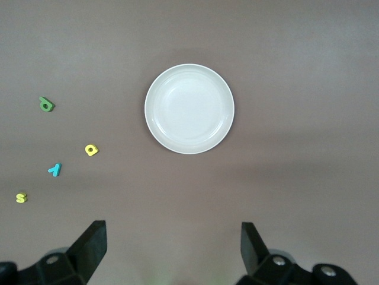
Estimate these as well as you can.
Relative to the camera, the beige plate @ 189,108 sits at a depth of 52.6 cm.
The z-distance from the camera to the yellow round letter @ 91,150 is 55.2 cm.
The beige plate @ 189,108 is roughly 20.0 cm across.
